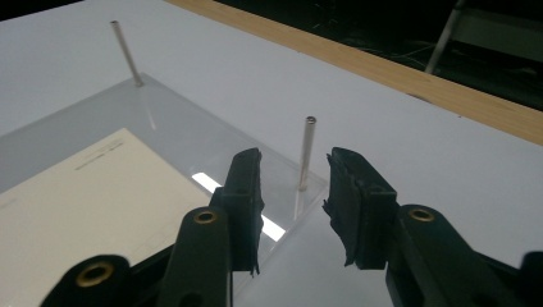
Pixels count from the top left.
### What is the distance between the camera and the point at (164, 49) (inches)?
14.4 inches

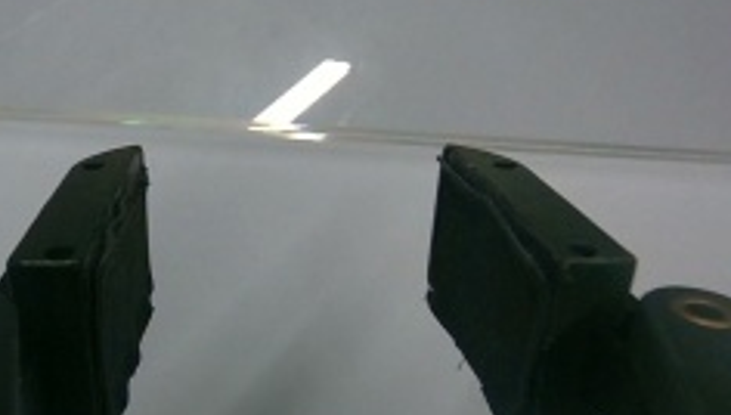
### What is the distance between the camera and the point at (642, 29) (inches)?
8.4 inches

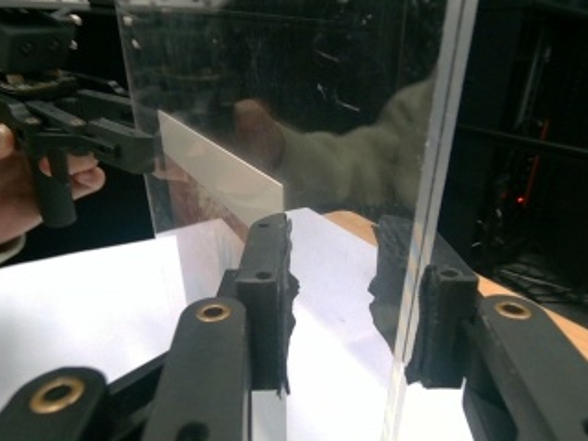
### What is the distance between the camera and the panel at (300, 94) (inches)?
3.7 inches

